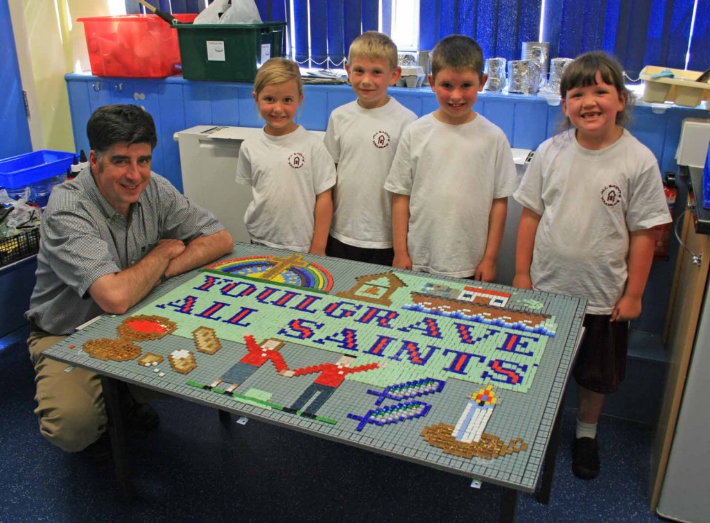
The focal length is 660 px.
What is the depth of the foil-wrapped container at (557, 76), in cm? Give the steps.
Endpoints: (569, 58), (554, 92)
Physical size ≈ 15.1 cm
Size in the image = √((569 - 554)² + (92 - 58)²) = 37 px
Distance from the camera = focal length × physical size / size in the image = 660 × 15.1 / 37 = 269.4 cm
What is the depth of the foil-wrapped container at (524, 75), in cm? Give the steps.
Endpoints: (524, 59), (524, 94)
Physical size ≈ 14.1 cm
Size in the image = 94 - 59 = 35 px
Distance from the camera = focal length × physical size / size in the image = 660 × 14.1 / 35 = 265.9 cm
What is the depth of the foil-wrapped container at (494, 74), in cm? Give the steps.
Endpoints: (495, 57), (495, 91)
Physical size ≈ 14.3 cm
Size in the image = 91 - 57 = 34 px
Distance from the camera = focal length × physical size / size in the image = 660 × 14.3 / 34 = 277.6 cm
